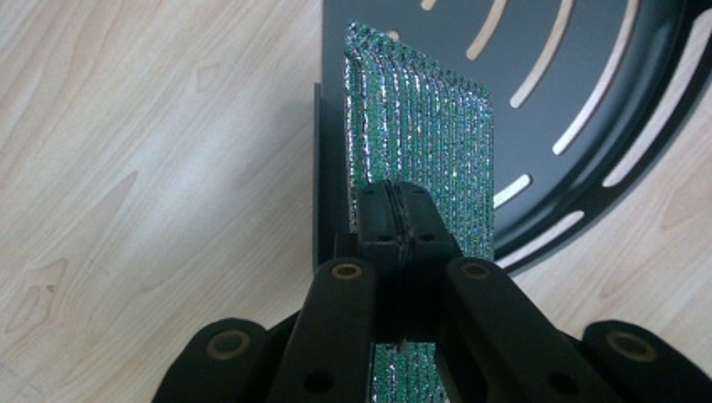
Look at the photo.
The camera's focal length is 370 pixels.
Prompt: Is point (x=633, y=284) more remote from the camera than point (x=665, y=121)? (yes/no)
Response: yes

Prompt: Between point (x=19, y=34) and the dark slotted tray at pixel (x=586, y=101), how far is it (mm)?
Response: 347 mm

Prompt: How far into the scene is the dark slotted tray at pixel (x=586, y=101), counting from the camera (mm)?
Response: 225 mm

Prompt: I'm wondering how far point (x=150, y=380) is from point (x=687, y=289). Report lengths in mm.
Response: 356 mm

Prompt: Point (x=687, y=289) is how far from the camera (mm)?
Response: 237 mm

